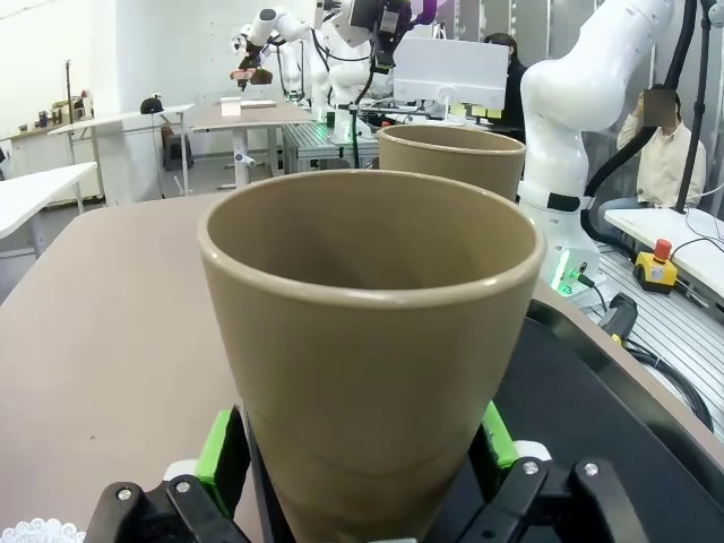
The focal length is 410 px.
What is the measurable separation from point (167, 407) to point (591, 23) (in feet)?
2.373

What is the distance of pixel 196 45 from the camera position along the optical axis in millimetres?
3938

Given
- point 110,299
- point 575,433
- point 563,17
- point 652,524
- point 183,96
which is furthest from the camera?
point 183,96

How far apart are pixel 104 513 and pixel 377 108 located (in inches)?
99.40

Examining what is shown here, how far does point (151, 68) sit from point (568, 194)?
4241mm

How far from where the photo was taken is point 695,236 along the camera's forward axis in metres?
0.794

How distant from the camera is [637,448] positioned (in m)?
0.207

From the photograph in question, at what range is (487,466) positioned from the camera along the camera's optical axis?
0.106 metres

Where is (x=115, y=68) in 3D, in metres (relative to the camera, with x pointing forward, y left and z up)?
(2.719, 2.067, 1.746)

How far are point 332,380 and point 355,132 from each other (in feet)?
6.590

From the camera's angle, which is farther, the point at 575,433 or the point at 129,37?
the point at 129,37

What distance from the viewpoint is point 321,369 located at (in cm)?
7.0

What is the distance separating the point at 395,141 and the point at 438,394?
0.161 m

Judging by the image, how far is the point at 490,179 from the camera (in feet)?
0.653

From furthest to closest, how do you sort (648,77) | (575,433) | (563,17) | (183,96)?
(183,96) > (563,17) > (648,77) > (575,433)

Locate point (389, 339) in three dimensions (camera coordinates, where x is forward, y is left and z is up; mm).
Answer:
(65, -5, -10)

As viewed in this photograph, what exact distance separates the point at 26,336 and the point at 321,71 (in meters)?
2.418

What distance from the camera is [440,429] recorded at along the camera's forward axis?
3.25 inches

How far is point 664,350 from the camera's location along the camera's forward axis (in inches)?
20.47

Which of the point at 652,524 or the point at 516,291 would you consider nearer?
the point at 516,291

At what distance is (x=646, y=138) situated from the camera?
0.496 meters

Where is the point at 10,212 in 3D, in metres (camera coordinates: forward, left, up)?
(0.641, 0.751, 0.135)
